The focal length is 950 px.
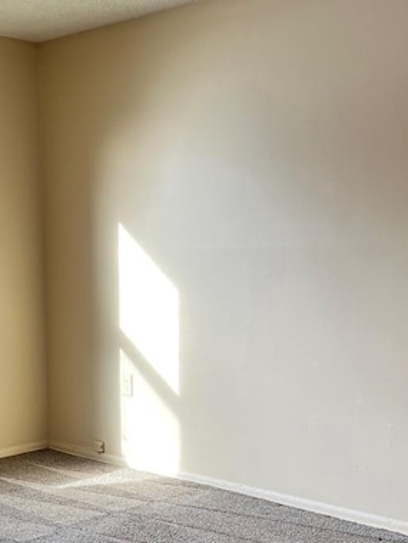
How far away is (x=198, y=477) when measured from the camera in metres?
4.96

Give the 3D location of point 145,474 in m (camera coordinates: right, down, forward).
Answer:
(-0.32, 1.12, 5.14)

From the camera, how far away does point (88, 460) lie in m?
5.47

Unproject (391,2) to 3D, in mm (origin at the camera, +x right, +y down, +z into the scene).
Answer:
(787, -1130, 4176)

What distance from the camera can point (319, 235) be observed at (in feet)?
14.6

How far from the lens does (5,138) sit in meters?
5.56

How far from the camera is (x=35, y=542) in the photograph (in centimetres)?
398

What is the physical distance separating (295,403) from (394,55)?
163 cm

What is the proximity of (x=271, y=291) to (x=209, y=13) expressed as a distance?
4.66 feet

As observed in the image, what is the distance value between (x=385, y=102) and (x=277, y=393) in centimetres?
144

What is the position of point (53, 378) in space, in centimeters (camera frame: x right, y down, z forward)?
(-93, 66, 578)

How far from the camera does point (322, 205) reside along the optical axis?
4419 millimetres

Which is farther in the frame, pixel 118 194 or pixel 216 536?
pixel 118 194

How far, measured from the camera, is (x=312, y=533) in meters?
4.14

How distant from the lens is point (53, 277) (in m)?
5.76

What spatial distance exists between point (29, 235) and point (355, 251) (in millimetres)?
2227

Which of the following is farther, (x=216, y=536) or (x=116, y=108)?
(x=116, y=108)

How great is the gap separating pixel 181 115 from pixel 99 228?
87 centimetres

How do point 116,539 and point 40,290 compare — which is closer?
point 116,539

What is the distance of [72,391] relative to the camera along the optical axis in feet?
18.6

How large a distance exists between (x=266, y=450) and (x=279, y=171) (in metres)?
1.36
